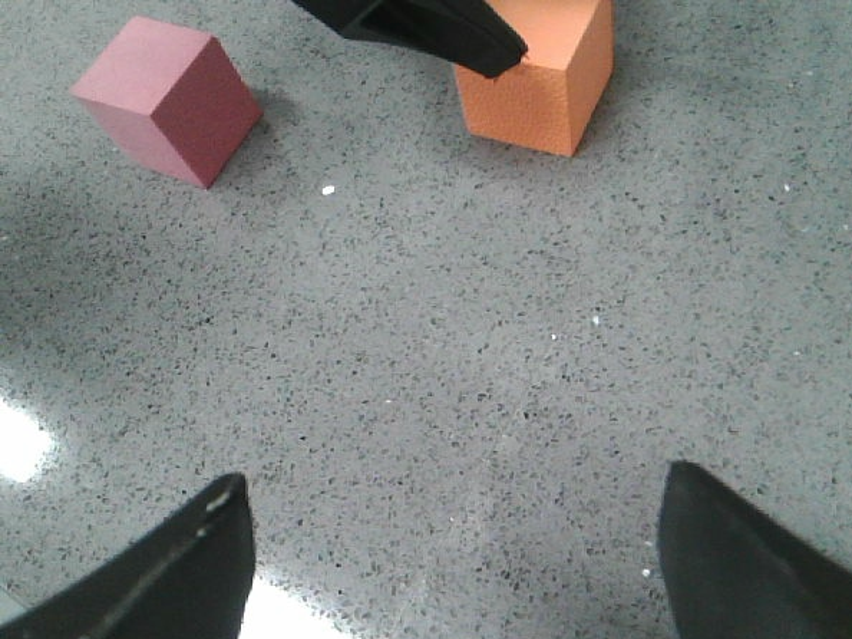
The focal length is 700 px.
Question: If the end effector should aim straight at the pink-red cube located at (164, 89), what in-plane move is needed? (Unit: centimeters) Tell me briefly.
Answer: Move 15.2 cm left and 5.7 cm up.

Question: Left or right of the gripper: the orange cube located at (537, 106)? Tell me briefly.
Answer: Right for the orange cube located at (537, 106).

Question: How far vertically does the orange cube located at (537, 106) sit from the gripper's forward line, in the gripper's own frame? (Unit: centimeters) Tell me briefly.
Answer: Estimate: 5.0 cm up.

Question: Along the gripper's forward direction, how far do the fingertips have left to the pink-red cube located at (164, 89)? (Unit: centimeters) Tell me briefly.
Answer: Approximately 28.1 cm.

